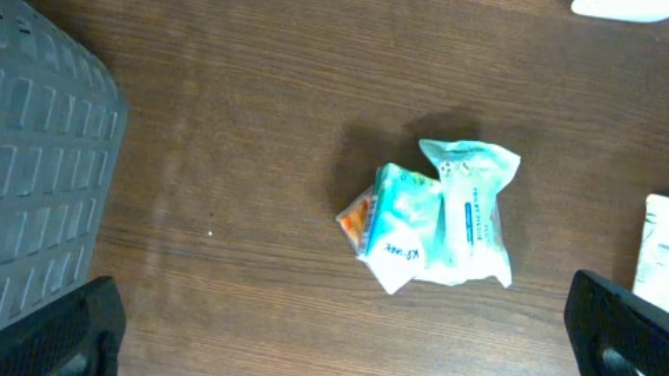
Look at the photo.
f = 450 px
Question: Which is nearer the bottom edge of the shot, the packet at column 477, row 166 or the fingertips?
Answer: the fingertips

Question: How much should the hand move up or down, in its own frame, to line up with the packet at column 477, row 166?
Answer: down: 101 mm

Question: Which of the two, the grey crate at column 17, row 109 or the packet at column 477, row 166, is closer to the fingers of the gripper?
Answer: the grey crate

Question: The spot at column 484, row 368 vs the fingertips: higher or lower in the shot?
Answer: lower

